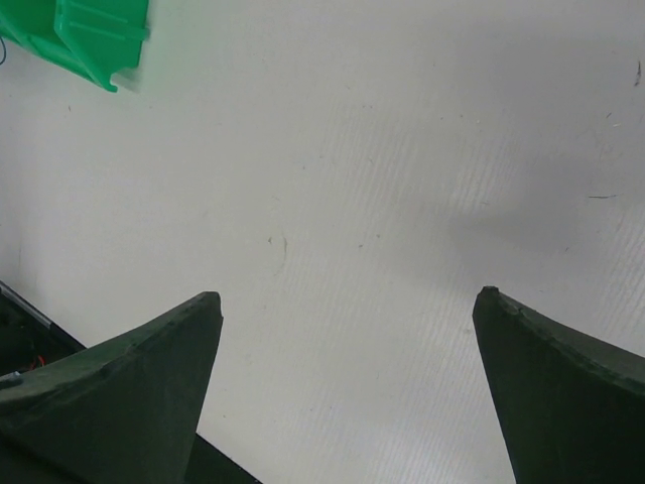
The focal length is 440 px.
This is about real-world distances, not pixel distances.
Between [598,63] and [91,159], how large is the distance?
0.472m

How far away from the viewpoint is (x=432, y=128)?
285 millimetres

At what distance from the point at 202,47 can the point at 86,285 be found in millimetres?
319

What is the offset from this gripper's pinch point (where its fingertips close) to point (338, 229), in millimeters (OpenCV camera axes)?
(4, -28, 187)

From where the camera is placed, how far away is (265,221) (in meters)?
0.373

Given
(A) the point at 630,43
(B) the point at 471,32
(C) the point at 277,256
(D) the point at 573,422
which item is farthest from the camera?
(C) the point at 277,256

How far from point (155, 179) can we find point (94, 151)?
95 mm

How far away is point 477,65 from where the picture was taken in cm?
26.3

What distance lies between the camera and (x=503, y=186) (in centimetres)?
26.9

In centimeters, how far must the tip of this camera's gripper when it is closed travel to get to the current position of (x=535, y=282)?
17.4

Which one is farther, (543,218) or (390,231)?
(390,231)

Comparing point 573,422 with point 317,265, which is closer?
point 573,422

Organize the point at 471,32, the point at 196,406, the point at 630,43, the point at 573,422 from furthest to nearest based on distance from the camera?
the point at 471,32
the point at 630,43
the point at 196,406
the point at 573,422

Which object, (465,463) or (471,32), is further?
(465,463)

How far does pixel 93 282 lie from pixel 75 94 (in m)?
0.209

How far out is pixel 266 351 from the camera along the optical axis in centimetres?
39.3

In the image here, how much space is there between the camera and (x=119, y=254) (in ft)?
1.590

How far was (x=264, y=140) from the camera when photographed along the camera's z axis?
359 millimetres

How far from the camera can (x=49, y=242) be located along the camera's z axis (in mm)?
552

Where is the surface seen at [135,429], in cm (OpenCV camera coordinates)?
(-3.9, 3.9, 9.1)

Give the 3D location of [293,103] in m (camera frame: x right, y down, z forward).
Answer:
(-0.022, -0.108, 0.338)

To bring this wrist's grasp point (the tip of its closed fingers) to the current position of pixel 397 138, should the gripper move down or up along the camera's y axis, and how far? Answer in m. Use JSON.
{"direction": "up", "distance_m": 0.090}

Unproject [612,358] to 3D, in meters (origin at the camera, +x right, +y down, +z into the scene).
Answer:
(0.056, 0.023, 0.080)

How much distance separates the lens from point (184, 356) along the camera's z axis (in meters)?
0.117

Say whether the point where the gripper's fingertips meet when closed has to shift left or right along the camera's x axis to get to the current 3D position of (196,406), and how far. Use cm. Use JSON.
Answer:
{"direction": "left", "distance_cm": 4.4}

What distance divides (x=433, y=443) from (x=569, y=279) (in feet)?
0.519

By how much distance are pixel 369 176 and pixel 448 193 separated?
0.060 metres
